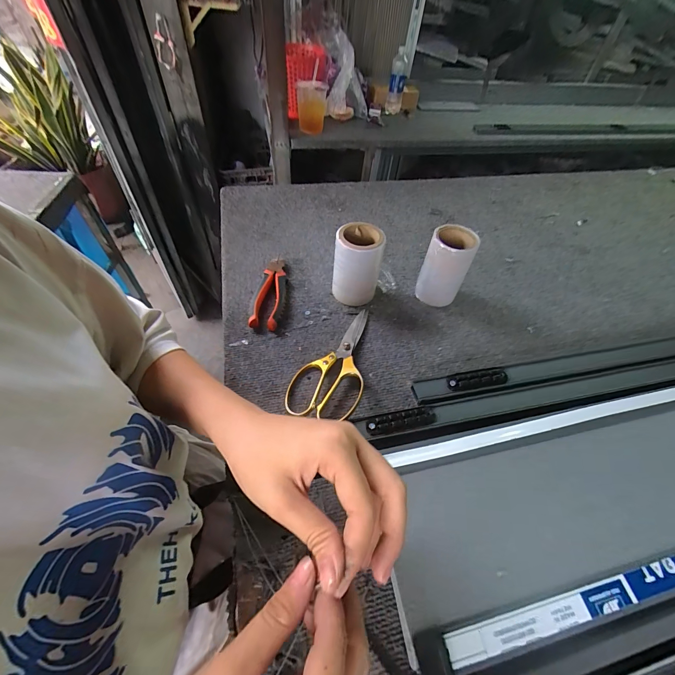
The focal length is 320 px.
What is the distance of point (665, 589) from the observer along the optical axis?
27.8cm

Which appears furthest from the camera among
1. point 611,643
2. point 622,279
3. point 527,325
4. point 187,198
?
point 187,198

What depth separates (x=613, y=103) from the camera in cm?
154.4

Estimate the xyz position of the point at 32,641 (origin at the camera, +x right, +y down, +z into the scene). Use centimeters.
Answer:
(-15.7, 15.6, 16.6)

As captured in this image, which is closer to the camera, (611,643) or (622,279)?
(611,643)

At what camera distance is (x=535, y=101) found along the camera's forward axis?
147.7cm

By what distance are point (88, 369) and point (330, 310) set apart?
0.32m

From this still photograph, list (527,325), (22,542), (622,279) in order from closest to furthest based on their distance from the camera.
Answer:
(22,542)
(527,325)
(622,279)

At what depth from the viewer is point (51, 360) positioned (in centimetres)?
18.9

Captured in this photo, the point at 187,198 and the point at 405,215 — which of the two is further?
the point at 187,198

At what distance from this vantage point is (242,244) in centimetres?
56.5

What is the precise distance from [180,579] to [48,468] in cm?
16.3

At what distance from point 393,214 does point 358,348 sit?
1.200 ft

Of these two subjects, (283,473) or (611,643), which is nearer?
(283,473)

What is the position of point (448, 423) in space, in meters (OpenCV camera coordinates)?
(0.124, 0.096, 0.362)

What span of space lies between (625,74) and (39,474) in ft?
7.57

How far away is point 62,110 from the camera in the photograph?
66.69 inches

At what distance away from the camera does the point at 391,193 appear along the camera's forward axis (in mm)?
712

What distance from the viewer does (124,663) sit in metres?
0.21

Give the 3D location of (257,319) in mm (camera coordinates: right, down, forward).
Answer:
(-110, -25, 444)

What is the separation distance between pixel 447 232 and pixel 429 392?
226mm

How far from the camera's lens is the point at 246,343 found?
43.0 cm

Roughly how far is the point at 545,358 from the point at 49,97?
2488mm
